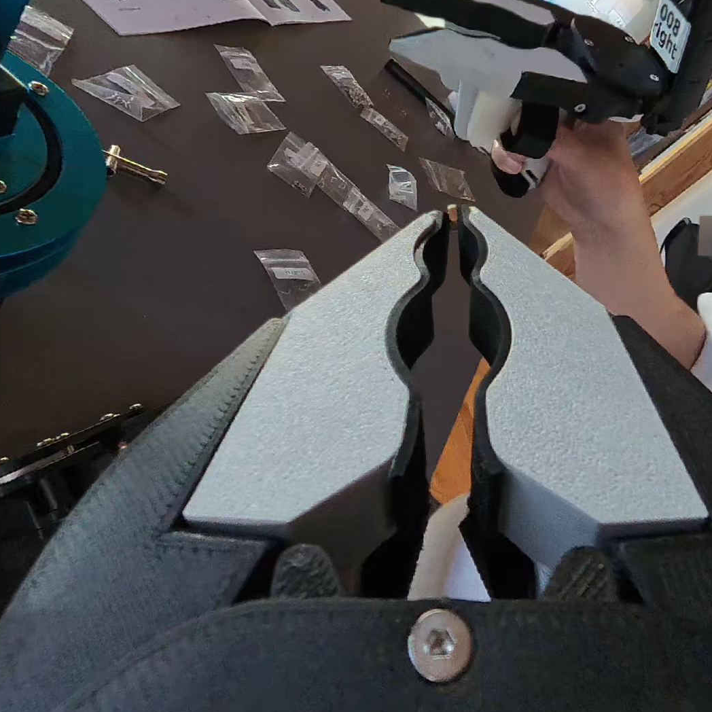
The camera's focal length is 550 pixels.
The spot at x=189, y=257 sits 339 millimeters from the camera.
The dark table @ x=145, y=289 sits 312 millimeters from the camera.
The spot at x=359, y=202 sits 471 millimeters from the camera.
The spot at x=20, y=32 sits 343 millimeters from the camera.
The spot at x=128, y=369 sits 286 millimeters from the camera.
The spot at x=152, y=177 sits 345 millimeters from the camera.
